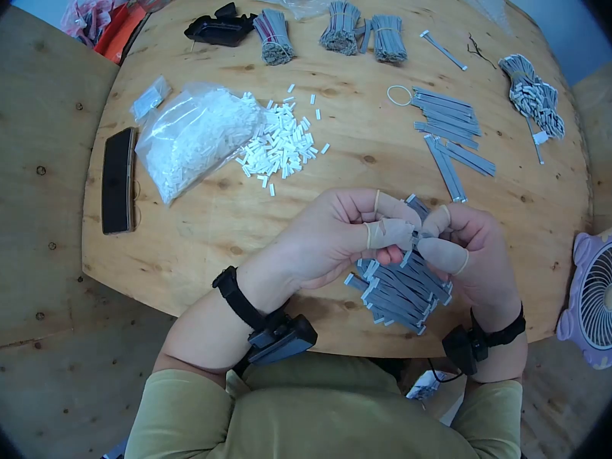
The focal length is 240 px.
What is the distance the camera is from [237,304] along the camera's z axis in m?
0.20

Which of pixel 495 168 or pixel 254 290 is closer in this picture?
pixel 254 290

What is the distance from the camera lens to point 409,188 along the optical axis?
24.8 cm

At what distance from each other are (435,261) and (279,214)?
170 mm

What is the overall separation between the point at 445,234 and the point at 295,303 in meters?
0.17

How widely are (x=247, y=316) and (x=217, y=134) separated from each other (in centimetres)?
19.0

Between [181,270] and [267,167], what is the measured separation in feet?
0.57

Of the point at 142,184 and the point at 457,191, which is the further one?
the point at 142,184

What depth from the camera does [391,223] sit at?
0.17m

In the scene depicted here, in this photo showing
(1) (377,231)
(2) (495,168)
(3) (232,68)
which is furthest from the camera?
(3) (232,68)

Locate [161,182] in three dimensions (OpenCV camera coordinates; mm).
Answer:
(-170, -55, 236)

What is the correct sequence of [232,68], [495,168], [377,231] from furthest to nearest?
[232,68], [495,168], [377,231]

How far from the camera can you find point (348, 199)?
186 mm

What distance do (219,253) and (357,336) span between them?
0.636 ft

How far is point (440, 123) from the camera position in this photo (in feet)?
0.78

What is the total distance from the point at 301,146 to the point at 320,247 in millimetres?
133

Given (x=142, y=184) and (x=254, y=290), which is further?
(x=142, y=184)

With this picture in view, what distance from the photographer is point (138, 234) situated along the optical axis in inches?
10.98

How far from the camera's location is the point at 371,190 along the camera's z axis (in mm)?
181

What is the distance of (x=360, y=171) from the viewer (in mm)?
253

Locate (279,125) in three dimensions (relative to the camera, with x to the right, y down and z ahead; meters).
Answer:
(-0.029, -0.118, 0.248)

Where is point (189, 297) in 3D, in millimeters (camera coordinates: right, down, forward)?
(-154, 91, 275)

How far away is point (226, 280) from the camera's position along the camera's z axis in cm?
19.9
